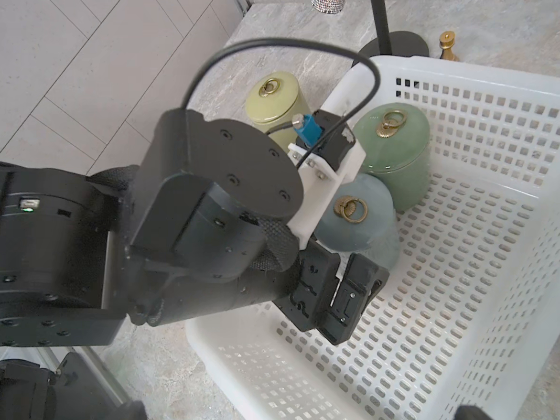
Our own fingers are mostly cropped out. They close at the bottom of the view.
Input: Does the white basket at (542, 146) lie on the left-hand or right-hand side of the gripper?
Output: Right
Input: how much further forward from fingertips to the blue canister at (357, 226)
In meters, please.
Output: 0.207 meters
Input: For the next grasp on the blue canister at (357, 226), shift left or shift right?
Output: Right
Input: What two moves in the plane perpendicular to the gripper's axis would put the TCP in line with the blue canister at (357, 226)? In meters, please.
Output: Right: 0.052 meters, down: 0.042 meters
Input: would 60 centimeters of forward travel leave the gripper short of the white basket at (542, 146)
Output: No
